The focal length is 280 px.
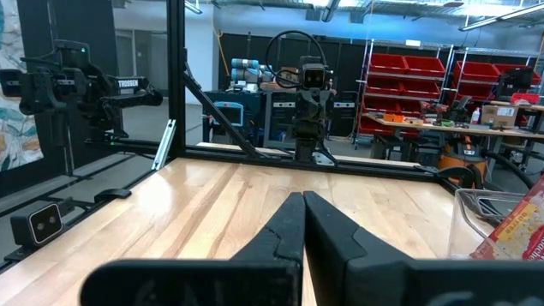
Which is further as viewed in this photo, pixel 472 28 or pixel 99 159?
pixel 472 28

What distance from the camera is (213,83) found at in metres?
4.815

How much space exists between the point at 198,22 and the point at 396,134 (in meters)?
3.653

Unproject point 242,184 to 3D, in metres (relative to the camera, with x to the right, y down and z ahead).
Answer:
(-0.065, 0.072, 0.627)

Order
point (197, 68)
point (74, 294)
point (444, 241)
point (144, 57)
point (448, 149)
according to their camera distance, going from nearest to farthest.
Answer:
point (74, 294)
point (444, 241)
point (448, 149)
point (144, 57)
point (197, 68)

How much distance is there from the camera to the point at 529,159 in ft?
11.019

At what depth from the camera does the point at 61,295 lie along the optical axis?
0.974 feet

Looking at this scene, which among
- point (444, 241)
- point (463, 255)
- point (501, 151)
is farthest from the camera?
point (501, 151)

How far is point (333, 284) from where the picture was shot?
0.219 ft

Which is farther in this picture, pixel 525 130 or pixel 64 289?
pixel 525 130

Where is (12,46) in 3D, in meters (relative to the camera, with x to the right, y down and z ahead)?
(-1.755, -0.718, 1.878)

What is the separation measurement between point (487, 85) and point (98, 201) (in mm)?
4630

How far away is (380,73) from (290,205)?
4.461 meters

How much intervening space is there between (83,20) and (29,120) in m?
1.087

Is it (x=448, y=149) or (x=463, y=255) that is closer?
(x=463, y=255)

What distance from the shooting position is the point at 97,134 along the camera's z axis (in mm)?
790

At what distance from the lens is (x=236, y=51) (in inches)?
170.88

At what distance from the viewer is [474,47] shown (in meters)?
4.245

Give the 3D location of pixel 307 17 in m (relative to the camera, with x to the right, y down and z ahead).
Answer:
(0.590, -2.213, 4.528)

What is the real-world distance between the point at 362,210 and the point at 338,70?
4.114 metres

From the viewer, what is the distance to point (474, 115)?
3059mm

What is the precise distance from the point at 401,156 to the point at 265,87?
5.132ft

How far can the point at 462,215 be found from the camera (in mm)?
383
